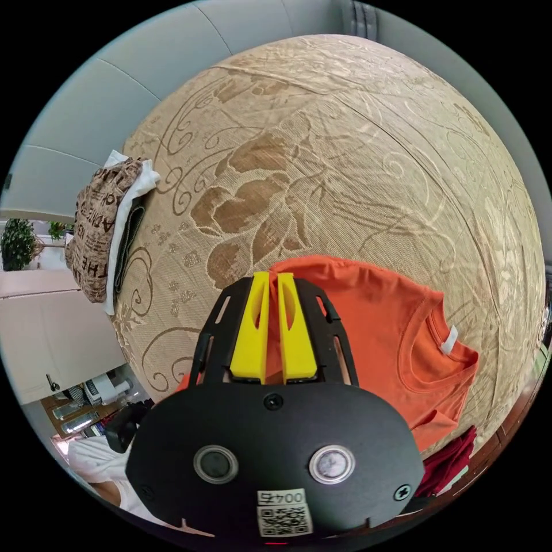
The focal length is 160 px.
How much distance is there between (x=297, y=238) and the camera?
232 millimetres

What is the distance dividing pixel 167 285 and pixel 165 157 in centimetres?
33.5

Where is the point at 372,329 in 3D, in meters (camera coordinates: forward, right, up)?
(0.213, 0.146, -0.076)

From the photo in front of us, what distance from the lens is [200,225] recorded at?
26.2 centimetres

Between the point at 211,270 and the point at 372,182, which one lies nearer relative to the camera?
the point at 372,182

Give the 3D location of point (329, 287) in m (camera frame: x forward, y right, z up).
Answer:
(0.211, 0.072, -0.011)

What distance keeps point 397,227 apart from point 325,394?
0.833 ft

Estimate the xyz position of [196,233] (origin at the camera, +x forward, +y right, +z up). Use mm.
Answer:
(265, -148, 84)

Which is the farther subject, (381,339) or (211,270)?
(211,270)

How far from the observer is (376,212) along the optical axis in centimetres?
20.2

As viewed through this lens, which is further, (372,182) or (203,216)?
(203,216)

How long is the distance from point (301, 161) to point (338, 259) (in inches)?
6.63

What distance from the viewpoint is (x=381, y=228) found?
7.98 inches

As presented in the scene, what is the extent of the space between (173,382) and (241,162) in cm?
52.2

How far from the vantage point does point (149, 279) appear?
302 millimetres

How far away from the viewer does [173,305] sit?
29.2 centimetres

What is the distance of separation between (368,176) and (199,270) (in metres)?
0.33

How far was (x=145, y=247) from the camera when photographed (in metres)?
0.30

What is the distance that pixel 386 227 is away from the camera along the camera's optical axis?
0.20 meters

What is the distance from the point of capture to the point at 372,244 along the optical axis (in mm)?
208

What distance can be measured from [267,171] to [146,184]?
0.943 ft
